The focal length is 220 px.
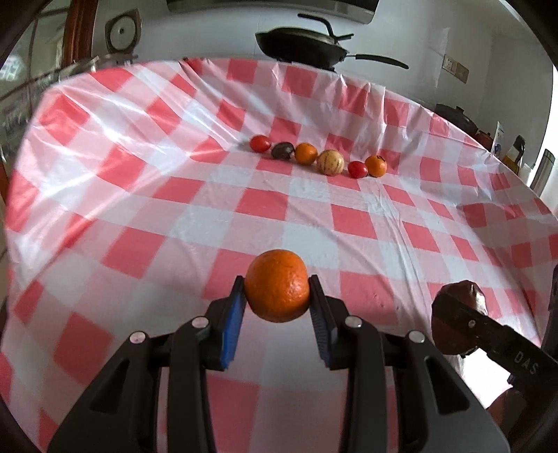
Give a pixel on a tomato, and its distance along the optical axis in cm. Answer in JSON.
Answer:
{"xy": [260, 144], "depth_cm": 35.4}

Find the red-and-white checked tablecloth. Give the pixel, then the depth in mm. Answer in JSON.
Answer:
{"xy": [194, 223], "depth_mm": 213}

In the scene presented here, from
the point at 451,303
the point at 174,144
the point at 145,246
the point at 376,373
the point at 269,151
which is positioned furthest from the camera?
the point at 269,151

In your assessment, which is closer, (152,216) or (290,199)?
(152,216)

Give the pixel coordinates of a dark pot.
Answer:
[456,117]

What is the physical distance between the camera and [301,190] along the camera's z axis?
0.962 ft

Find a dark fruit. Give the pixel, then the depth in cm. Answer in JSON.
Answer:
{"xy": [281, 150], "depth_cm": 34.2}

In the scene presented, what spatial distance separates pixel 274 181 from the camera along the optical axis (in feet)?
0.986

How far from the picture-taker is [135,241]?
180 millimetres

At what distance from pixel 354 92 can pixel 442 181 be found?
27.4cm

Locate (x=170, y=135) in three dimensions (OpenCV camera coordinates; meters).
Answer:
(-0.160, -0.139, 0.264)

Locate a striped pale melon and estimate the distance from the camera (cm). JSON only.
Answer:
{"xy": [331, 162], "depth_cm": 31.7}

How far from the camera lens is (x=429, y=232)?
273mm

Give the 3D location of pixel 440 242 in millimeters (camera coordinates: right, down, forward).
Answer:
(244, 20, 259)

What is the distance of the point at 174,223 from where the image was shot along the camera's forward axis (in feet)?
0.682

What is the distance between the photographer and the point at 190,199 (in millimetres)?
242

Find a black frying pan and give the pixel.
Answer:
(301, 44)

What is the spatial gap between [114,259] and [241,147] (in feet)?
0.957

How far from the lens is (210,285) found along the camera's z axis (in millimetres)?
164

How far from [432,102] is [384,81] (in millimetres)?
297

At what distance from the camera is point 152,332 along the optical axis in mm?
123

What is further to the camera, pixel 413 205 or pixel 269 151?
pixel 269 151

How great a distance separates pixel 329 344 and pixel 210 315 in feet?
0.168
